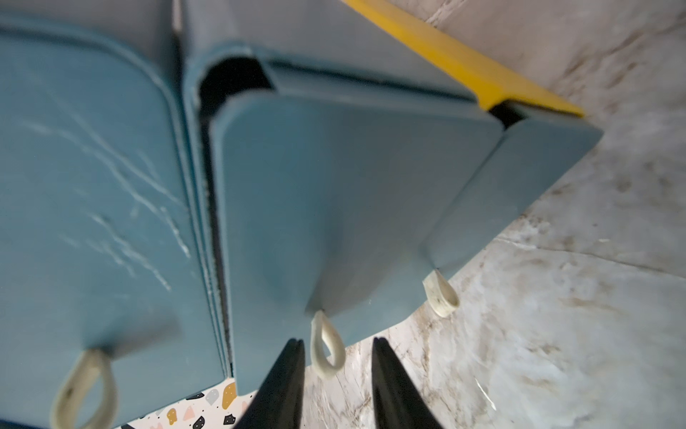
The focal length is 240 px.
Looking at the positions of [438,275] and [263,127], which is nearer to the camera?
[263,127]

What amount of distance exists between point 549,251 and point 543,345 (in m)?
0.049

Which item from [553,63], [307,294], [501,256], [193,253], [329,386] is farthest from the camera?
[329,386]

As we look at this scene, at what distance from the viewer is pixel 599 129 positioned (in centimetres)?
10.0

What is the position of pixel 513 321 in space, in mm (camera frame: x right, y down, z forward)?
(104, 59, 141)

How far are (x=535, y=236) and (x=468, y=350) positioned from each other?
0.091 metres

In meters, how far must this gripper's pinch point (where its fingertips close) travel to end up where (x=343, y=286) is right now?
0.023

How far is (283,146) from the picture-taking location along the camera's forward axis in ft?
0.141

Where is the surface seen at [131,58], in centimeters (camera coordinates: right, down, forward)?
(-2.8, -2.0, 3.3)

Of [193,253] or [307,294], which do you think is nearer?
[193,253]

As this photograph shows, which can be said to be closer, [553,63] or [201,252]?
[201,252]

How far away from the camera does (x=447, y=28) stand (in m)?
0.158

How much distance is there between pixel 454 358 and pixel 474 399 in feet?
0.083

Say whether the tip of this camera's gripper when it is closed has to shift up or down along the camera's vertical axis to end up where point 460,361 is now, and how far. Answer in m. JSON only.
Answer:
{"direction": "down", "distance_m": 0.051}

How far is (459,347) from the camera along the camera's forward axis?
17.7cm

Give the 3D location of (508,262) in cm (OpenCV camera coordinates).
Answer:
(10.0, 2.7, 14.0)

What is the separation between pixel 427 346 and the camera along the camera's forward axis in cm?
20.5

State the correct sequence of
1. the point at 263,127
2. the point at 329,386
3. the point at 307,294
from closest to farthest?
the point at 263,127 < the point at 307,294 < the point at 329,386

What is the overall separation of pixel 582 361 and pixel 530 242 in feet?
0.183

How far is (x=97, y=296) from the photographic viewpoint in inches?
2.38

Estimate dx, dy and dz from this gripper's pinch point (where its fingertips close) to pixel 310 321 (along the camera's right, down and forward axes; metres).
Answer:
(-0.013, -0.004, 0.016)

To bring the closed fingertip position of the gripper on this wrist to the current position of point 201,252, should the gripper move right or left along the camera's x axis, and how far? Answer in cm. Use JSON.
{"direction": "left", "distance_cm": 3.6}

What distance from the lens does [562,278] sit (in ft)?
0.392

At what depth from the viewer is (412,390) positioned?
0.067 metres

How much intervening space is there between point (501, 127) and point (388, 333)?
23.5 cm

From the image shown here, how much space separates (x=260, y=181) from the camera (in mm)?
47
